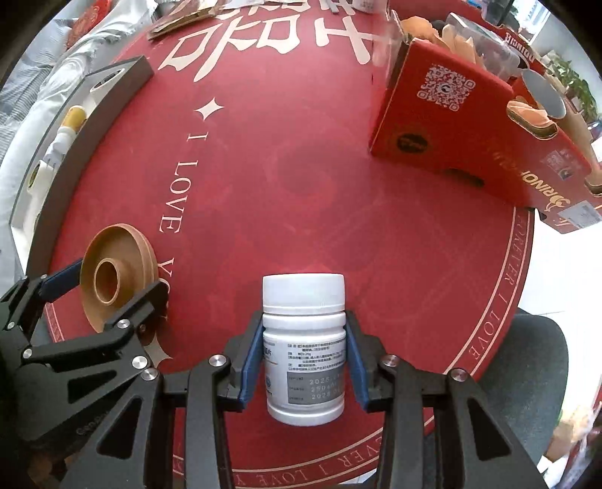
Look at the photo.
[request] Checking: how far is the surface at <319, 61> from my camera right now?
1: 483 mm
2: 281 mm
3: 163 mm
[reply] 3
[request] From where this photo was taken, how far away is the surface at <262, 249>?
1: 70 mm
2: 136 mm
[reply] 2
[request] Looking at this photo, what's the depth of the surface at <156, 262>?
1: 278 mm
2: 134 mm
3: 31 mm
4: 64 mm
[reply] 2
[request] the surface at <439, 363> further than 80 mm from cam
1: Yes
2: No
[reply] 1
[request] I want to know how far the surface at <294, 205> is from the camera.
1: 139 mm
2: 91 mm
3: 330 mm
4: 214 mm
[reply] 1
